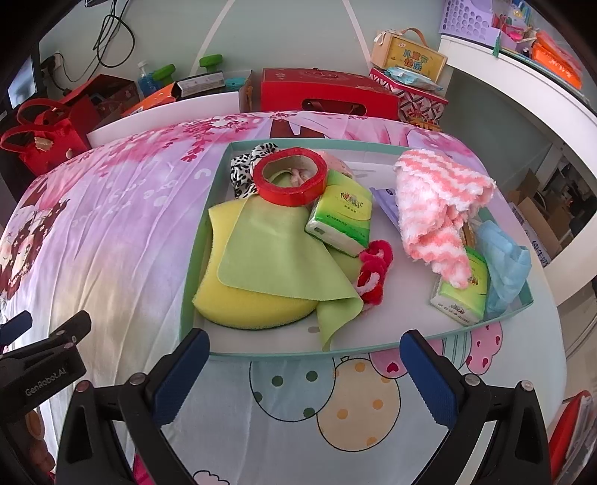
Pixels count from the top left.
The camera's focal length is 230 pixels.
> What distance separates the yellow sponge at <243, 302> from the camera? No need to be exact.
Roughly 13 centimeters
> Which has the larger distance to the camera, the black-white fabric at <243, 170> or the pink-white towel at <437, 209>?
The black-white fabric
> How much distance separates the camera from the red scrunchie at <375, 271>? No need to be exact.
Roughly 15 centimeters
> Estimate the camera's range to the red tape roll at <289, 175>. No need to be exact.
Roughly 18 centimeters
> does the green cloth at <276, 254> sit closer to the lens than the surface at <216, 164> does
Yes
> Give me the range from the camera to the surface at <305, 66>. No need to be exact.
Roughly 52 centimeters
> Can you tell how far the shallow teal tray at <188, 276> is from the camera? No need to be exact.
Roughly 14 centimeters
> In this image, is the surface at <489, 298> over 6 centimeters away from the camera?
Yes
